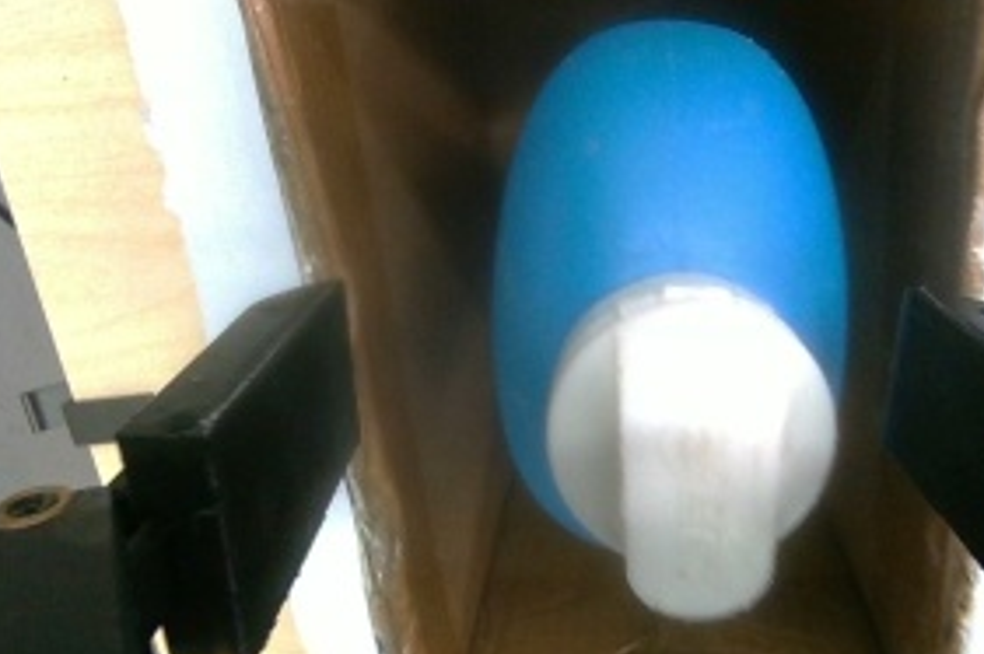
If the photo is cropped starting at the lower edge, would the white cap at <691, 400> be removed before the bottle at <674, 246>? Answer: Yes.
Would turning the camera to the left make the white cap at <691, 400> drift toward the edge of the frame? Answer: Yes.
If you covered the half of the photo that doesn't show the white cap at <691, 400>, which half would stay visible, right or left? Answer: Right.
